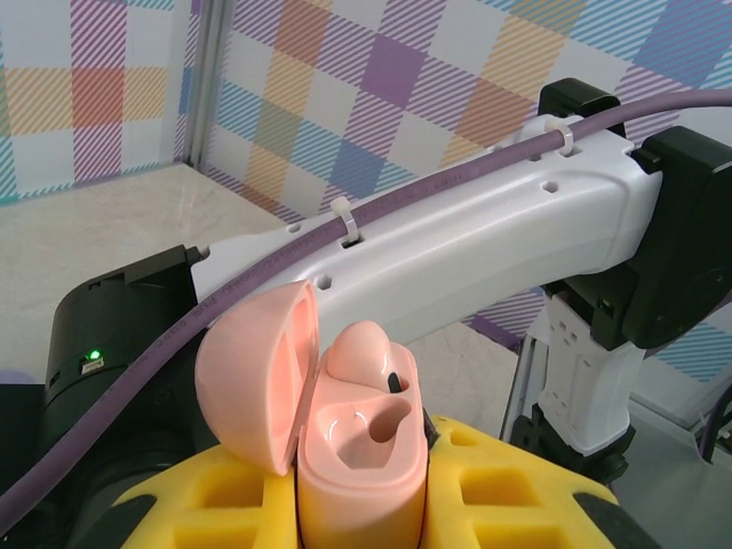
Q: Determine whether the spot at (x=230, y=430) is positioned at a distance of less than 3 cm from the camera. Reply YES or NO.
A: NO
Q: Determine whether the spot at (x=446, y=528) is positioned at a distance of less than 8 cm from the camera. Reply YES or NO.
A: YES
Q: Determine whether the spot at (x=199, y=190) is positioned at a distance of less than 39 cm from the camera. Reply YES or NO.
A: NO
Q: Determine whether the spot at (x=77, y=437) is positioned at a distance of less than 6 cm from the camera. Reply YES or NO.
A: NO
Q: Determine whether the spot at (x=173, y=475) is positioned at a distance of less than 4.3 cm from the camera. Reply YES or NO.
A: NO
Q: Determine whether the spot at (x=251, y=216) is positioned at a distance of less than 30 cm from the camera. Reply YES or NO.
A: NO
